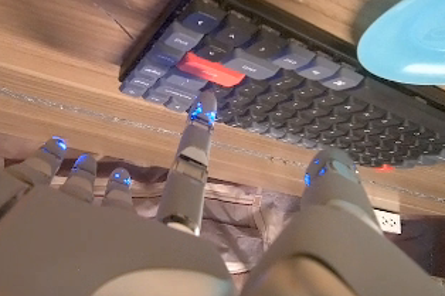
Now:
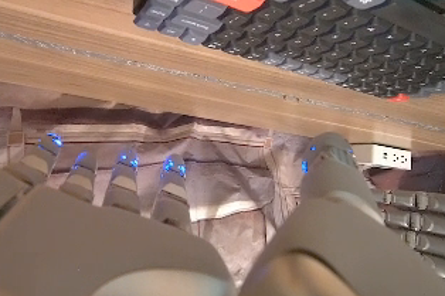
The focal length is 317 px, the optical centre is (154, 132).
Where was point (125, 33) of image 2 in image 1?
[112, 93]
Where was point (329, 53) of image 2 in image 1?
[310, 125]
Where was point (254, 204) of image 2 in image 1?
[243, 266]
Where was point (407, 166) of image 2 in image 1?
[397, 230]
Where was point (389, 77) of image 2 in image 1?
[371, 149]
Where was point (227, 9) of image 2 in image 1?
[208, 83]
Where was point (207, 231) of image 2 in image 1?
hidden
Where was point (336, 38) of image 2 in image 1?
[315, 113]
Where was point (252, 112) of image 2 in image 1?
[240, 171]
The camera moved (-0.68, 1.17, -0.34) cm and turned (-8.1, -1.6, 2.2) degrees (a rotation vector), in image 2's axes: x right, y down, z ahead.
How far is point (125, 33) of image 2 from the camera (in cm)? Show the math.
Same point in image 1: (112, 93)
Lens distortion: small, but non-square pixels can throw off triangulation
Depth by eye ≈ 30.0 cm
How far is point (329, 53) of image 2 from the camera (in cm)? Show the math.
Same point in image 1: (310, 125)
Lens distortion: small, but non-square pixels can throw off triangulation
Depth by eye ≈ 24.2 cm
